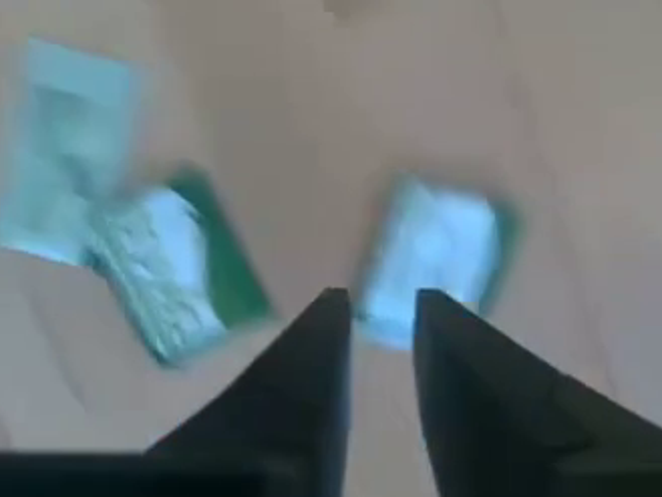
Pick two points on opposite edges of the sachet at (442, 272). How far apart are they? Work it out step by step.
Physical span ~ 4.2 cm
Edge pixels: (370, 248), (496, 290)
Apparent span = sqrt((496 - 370)**2 + (290 - 248)**2) = 133 px
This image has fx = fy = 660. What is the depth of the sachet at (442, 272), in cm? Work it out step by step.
Depth = focal length * physical span / apparent span = 660 * 4.2 / 133 = 20.8 cm
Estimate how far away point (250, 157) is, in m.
0.198
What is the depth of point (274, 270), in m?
0.203
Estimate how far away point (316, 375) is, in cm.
7.0
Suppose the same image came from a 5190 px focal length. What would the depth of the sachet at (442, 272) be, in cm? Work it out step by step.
Depth = focal length * physical span / apparent span = 5190 * 4.2 / 133 = 163.9 cm
